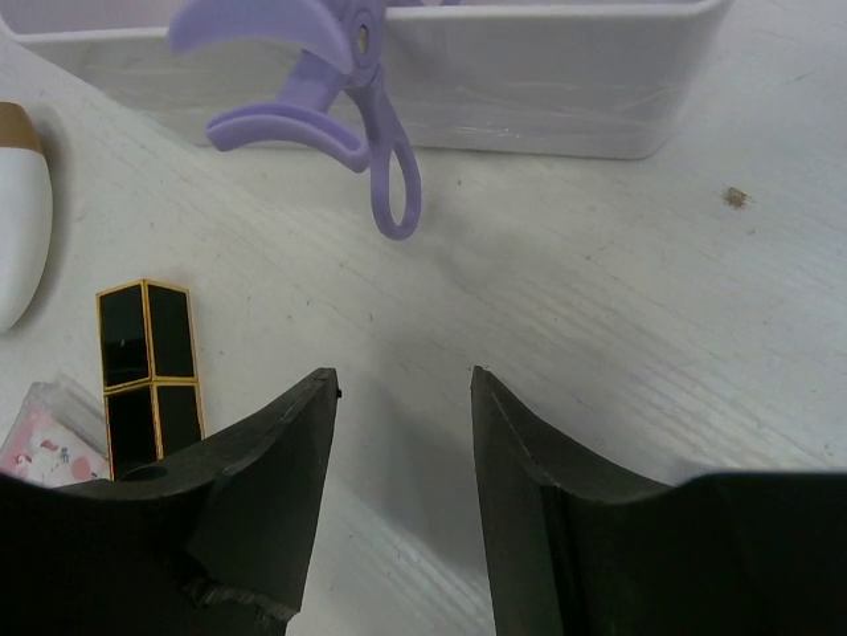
> How far off is the lipstick located at <148, 378> from the hand's fingertips? Use inches. A rough figure will do.
4 inches
> Does the TCP fall short of the purple eyelash curler located at <357, 100> after 2.6 inches along its heading? Reply YES or NO.
NO
